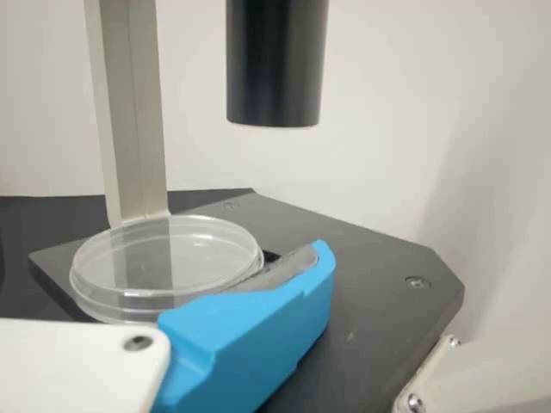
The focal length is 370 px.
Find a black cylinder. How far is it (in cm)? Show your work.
Position in the image: (274, 36)
Edges: (226, 63), (323, 63)
Size in the image = 323 - 226 = 97 px
Actual size ≈ 4.2 cm
Distance from the camera = focal length · actual size / size in the image = 370 · 4.2 / 97 = 16.0 cm
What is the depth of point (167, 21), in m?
0.502
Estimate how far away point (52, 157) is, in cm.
71.5
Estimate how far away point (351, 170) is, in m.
0.388
